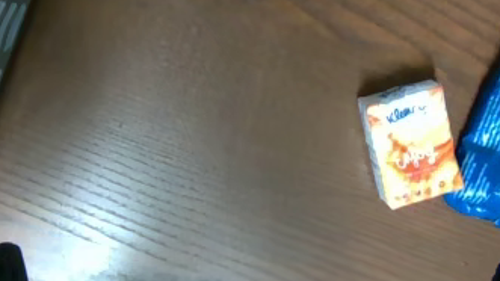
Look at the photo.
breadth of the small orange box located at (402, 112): 0.055 meters
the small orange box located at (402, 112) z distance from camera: 0.312 meters
